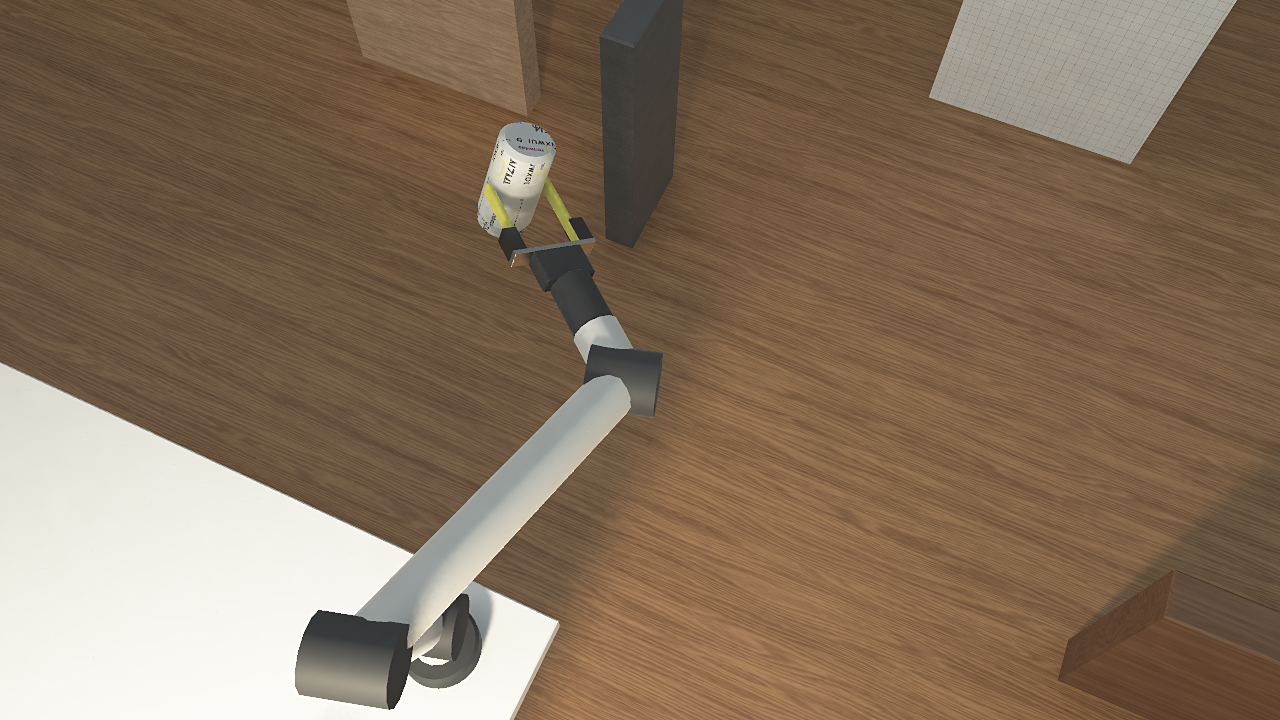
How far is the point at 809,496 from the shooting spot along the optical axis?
6.611 ft

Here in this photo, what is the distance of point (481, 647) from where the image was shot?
4.038ft

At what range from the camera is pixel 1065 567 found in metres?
1.95

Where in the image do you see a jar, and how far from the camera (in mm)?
[517, 175], 1232 mm

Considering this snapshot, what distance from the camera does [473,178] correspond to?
2.37 m

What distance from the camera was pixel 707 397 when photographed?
2.12 m

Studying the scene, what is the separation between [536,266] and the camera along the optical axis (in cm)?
121.0

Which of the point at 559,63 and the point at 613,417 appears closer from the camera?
the point at 613,417

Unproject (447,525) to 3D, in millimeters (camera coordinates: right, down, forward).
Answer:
(-179, 154, 978)

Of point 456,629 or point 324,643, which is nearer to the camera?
point 324,643

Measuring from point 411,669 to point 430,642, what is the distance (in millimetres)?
161

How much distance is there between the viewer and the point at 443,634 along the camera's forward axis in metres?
1.10

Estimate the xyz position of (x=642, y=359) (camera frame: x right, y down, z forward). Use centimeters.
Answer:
(0.3, -0.1, 113.2)

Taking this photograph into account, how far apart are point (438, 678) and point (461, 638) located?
0.08m

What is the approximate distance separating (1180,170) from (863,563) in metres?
1.24

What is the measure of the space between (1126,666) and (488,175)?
126.3 centimetres

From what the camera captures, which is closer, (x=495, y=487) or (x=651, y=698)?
(x=495, y=487)

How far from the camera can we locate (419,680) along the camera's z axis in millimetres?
1189
